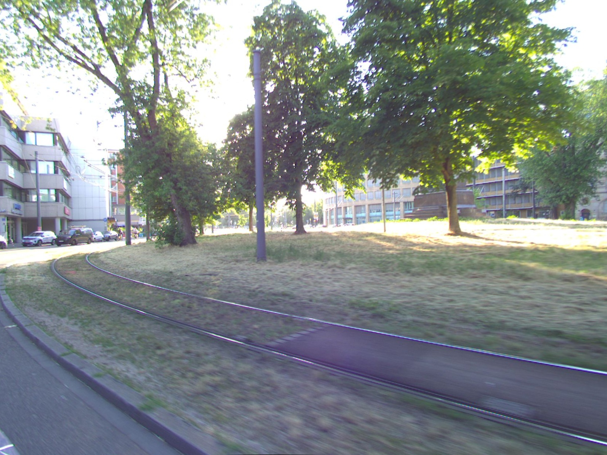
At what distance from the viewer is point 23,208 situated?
4936 cm

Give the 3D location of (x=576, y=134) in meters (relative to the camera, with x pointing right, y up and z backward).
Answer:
(8.68, 2.89, -12.81)

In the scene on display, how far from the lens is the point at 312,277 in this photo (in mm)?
8779

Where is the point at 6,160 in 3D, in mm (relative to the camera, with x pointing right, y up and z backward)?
(-40545, 8928, -48679)

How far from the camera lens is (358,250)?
14238 mm

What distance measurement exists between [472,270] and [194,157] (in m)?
14.3

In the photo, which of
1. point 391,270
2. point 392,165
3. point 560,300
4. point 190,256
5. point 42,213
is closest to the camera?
point 560,300

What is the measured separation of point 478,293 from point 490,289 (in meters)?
0.25

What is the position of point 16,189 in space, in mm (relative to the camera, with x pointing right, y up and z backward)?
(-37983, 4954, -47298)

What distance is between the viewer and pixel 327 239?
20.4 m

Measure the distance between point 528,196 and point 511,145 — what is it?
261 feet

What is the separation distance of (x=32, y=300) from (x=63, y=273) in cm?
620

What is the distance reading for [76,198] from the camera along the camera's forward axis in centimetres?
6545

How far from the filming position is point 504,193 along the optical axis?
256ft

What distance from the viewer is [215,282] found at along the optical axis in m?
9.50

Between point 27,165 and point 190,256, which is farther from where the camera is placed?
point 27,165

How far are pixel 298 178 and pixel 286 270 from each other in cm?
1254

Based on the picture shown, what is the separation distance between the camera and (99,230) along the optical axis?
66.6m

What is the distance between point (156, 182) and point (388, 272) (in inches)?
514

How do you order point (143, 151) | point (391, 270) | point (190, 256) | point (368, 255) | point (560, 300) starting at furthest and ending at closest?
1. point (143, 151)
2. point (190, 256)
3. point (368, 255)
4. point (391, 270)
5. point (560, 300)

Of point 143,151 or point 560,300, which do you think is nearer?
point 560,300

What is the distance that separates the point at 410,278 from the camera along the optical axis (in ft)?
26.5
